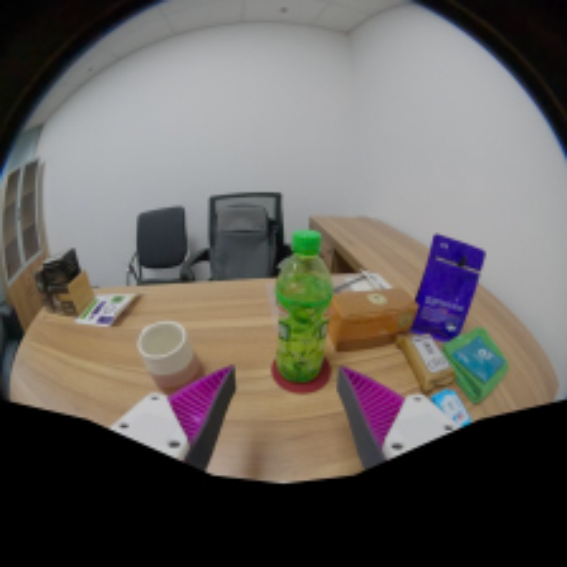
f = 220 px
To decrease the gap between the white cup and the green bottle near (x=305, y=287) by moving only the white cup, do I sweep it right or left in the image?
right
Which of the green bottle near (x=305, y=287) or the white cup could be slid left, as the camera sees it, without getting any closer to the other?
the white cup
